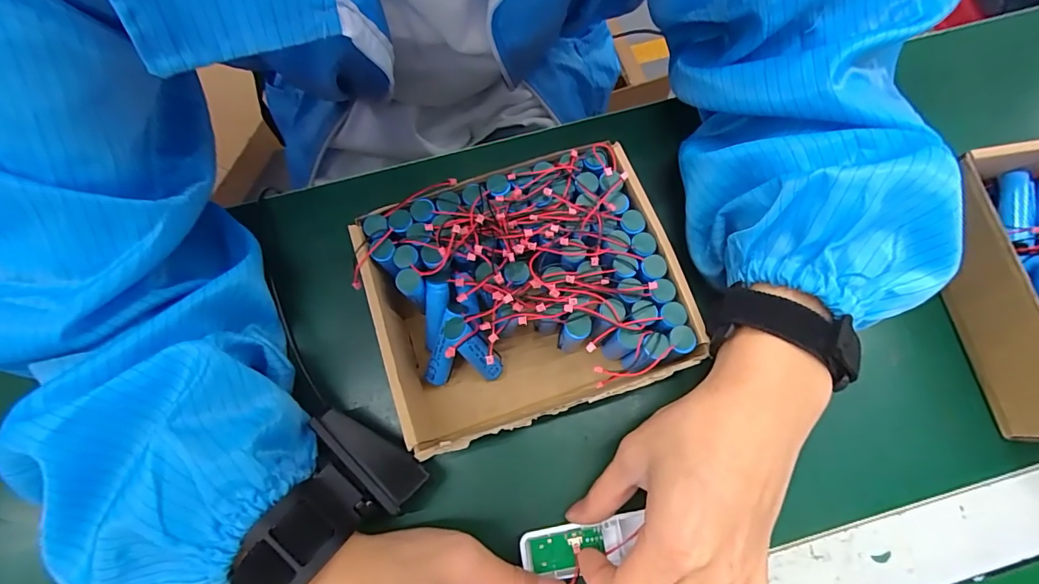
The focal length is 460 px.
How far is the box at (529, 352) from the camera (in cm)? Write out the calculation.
Endpoints: (379, 350), (680, 263)
Actual size ≈ 18.4 cm
Size in pixels = √((680 - 379)² + (350 - 263)²) = 313 px
Distance from the camera = focal length · actual size / size in pixels = 460 · 18.4 / 313 = 27.0 cm
